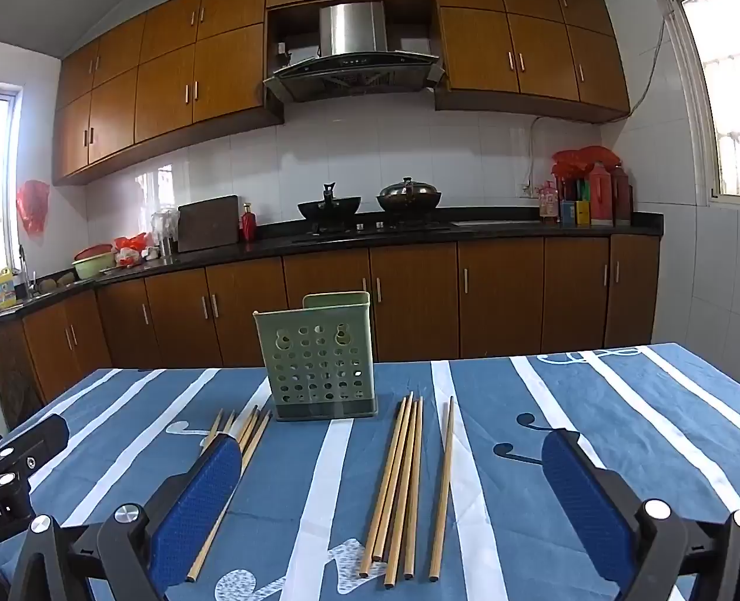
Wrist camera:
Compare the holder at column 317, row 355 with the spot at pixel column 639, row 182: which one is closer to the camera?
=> the holder at column 317, row 355
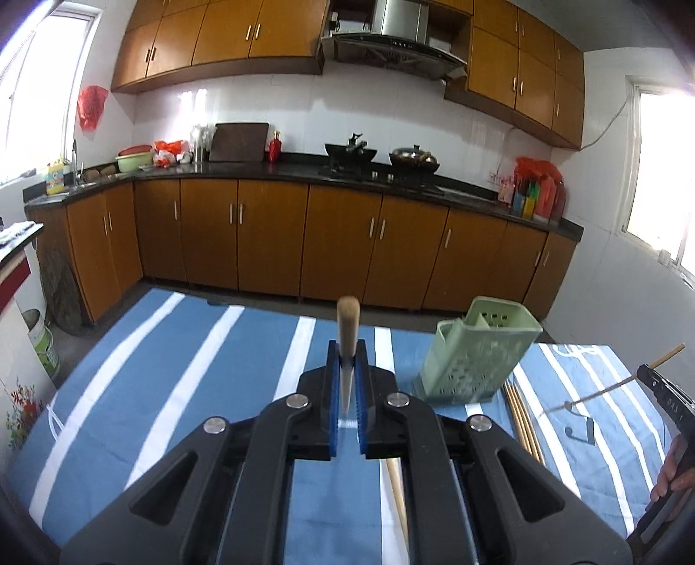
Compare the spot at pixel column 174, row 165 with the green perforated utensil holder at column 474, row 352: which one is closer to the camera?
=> the green perforated utensil holder at column 474, row 352
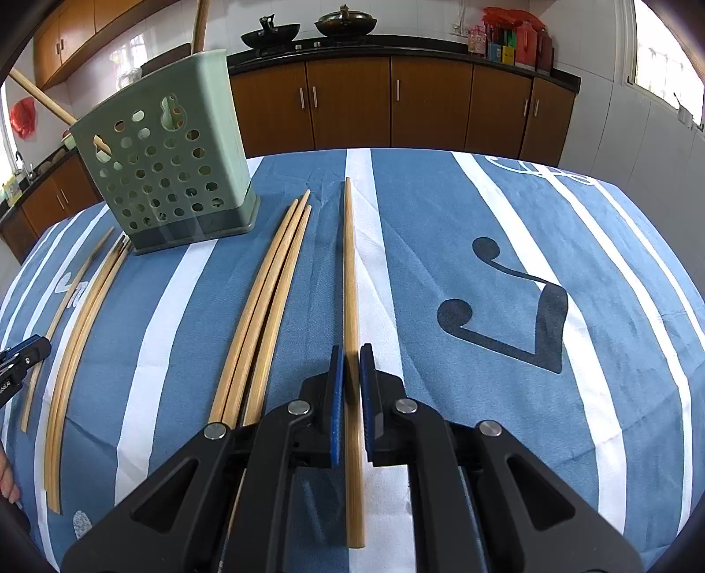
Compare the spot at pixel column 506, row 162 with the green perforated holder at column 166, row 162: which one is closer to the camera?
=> the green perforated holder at column 166, row 162
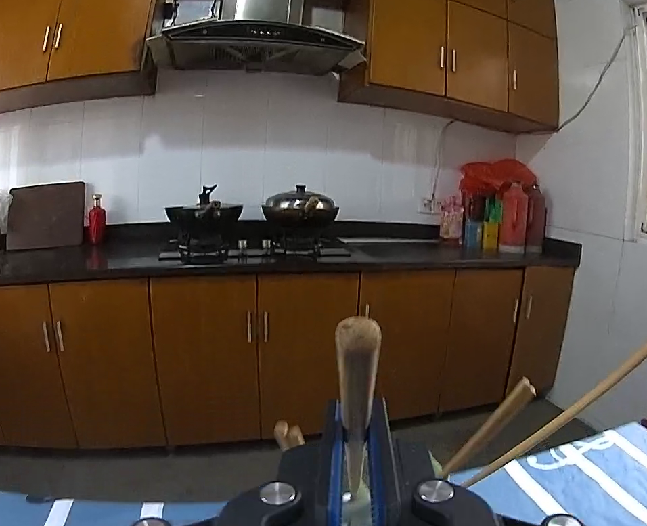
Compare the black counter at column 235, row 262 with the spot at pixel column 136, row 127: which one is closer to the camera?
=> the black counter at column 235, row 262
